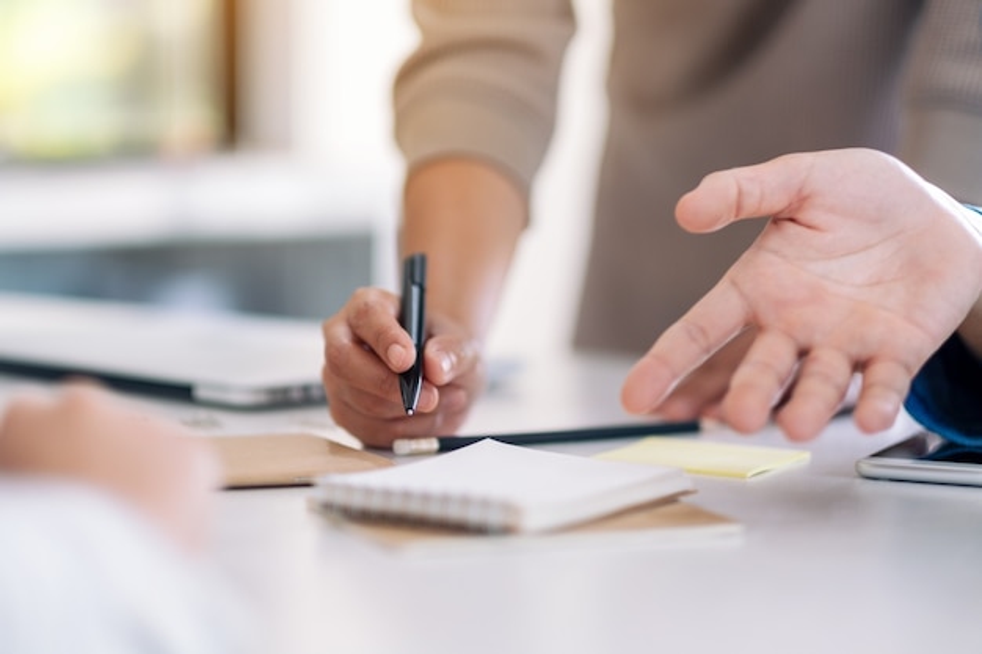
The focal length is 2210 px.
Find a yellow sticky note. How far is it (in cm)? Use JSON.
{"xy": [708, 457], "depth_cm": 115.5}
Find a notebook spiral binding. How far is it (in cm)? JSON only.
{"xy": [416, 508], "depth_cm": 93.2}
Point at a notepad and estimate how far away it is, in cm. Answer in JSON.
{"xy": [574, 537], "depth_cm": 93.2}
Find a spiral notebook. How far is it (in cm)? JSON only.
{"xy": [501, 490], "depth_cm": 93.7}
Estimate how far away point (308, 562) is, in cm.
91.4
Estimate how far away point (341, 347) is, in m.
1.226
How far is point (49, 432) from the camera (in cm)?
83.4
